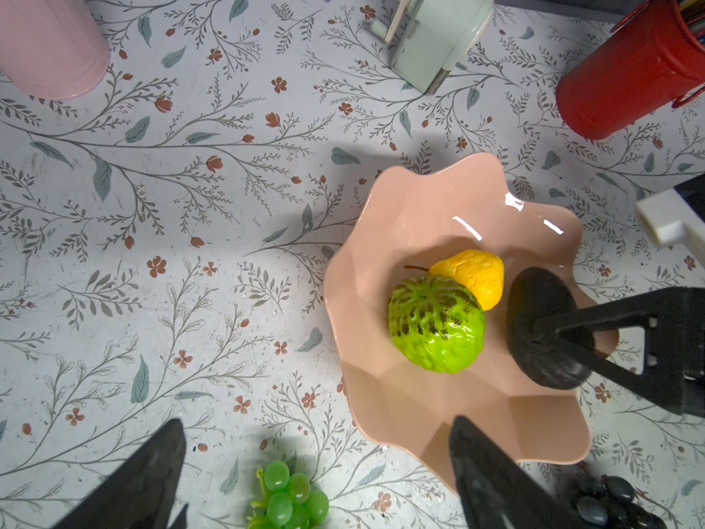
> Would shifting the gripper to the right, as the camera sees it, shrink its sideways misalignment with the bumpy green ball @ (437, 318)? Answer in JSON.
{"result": "yes"}
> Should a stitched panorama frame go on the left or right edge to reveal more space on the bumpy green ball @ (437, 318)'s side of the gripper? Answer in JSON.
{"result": "right"}
